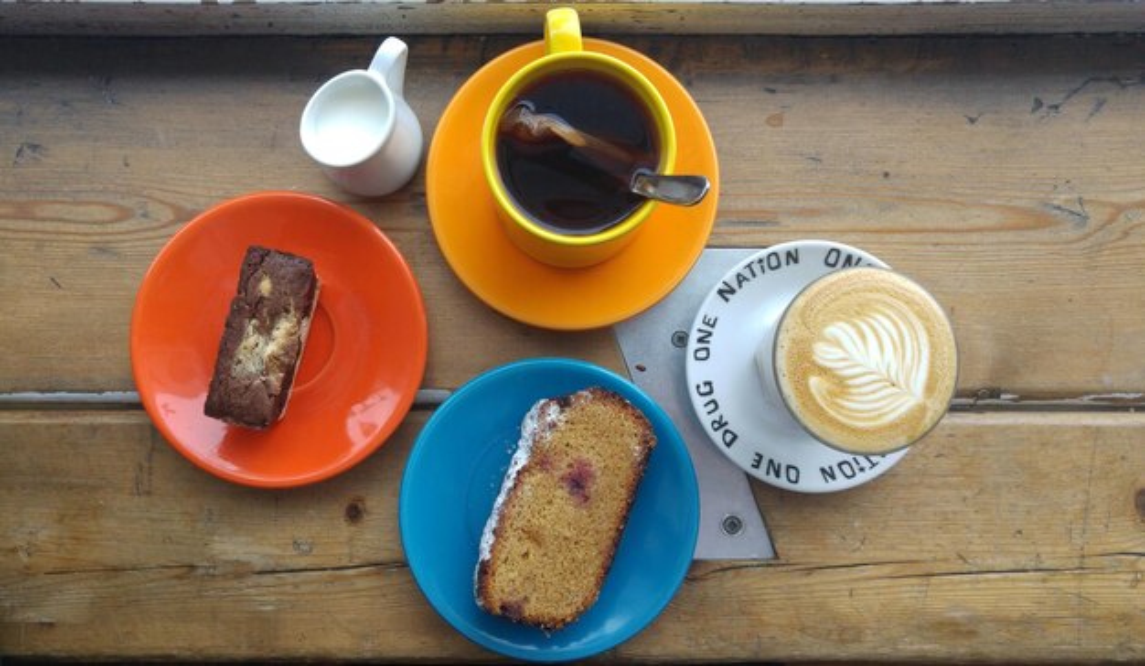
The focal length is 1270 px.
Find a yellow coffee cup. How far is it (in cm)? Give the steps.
Position in the image: (542, 72)
Edge pixels: (562, 266), (575, 11)
Apparent size = √((575 − 562)² + (266 − 11)²) = 255 px
True size ≈ 12.5 cm
Depth = focal length × true size ÷ apparent size = 1270 × 12.5 ÷ 255 = 62.3 cm
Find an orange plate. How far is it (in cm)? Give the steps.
Position in the image: (333, 357)
Edge pixels: (132, 335), (425, 346)
Apparent size = √((425 − 132)² + (346 − 335)²) = 293 px
True size ≈ 15.8 cm
Depth = focal length × true size ÷ apparent size = 1270 × 15.8 ÷ 293 = 68.5 cm
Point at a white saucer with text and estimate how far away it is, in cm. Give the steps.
Position in the image: (743, 385)
Edge pixels: (752, 255), (783, 487)
Apparent size = √((783 − 752)² + (487 − 255)²) = 234 px
True size ≈ 12.6 cm
Depth = focal length × true size ÷ apparent size = 1270 × 12.6 ÷ 234 = 68.4 cm
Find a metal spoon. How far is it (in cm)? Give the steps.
Position in the image: (606, 152)
Edge pixels: (505, 112), (703, 198)
Apparent size = √((703 − 505)² + (198 − 112)²) = 216 px
True size ≈ 10.7 cm
Depth = focal length × true size ÷ apparent size = 1270 × 10.7 ÷ 216 = 62.9 cm
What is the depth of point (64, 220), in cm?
71.0
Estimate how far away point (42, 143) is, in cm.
70.9
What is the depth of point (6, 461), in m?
0.704
